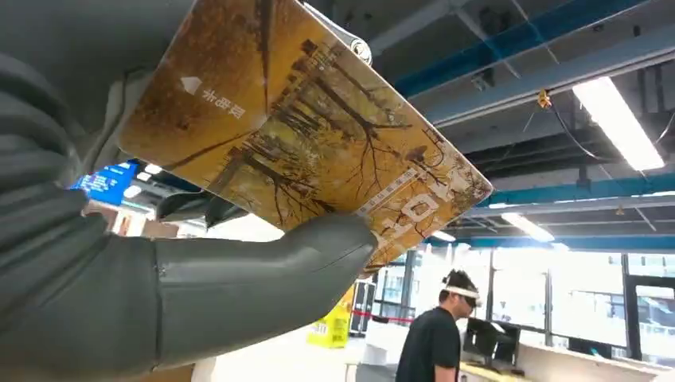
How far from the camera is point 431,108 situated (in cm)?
254.2
